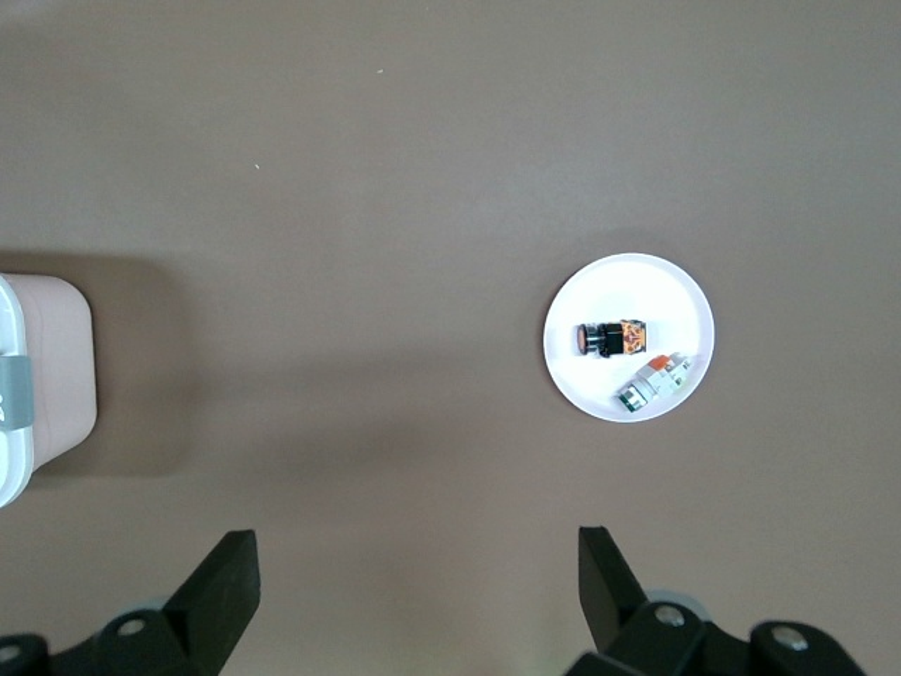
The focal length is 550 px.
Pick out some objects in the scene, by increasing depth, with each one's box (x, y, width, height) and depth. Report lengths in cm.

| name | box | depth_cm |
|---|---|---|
| white plastic container | [0, 275, 97, 232] | 52.6 |
| white round plate | [543, 254, 172, 169] | 59.8 |

